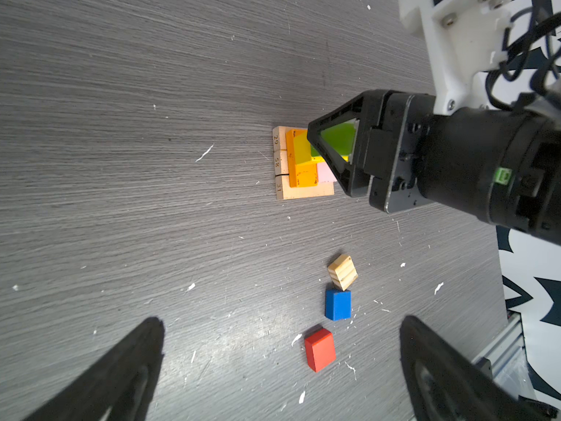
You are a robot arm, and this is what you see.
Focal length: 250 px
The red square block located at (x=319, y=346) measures 3.4 cm across.
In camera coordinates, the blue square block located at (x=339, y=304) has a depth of 29.4 cm.
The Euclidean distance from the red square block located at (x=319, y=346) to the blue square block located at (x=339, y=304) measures 4.9 cm.
